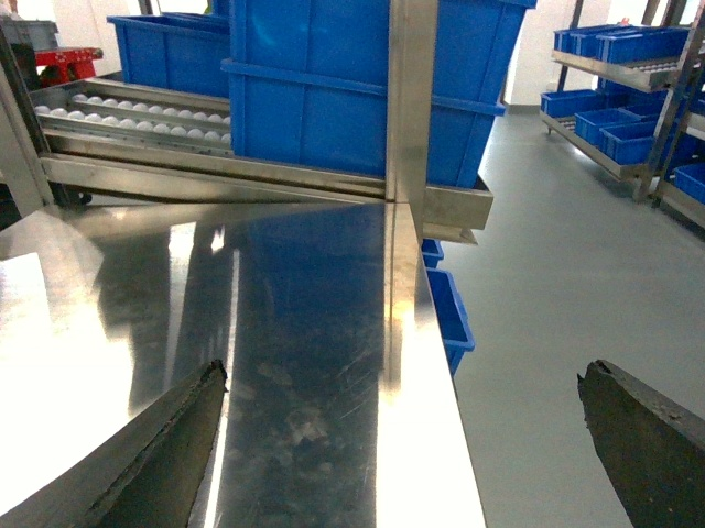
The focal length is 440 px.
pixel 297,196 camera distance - 75.8 cm.
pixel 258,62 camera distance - 72.2 cm.
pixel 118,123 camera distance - 93.4 cm.
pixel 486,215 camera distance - 80.7 cm.
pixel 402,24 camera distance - 59.9 cm.
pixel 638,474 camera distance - 8.2 cm.
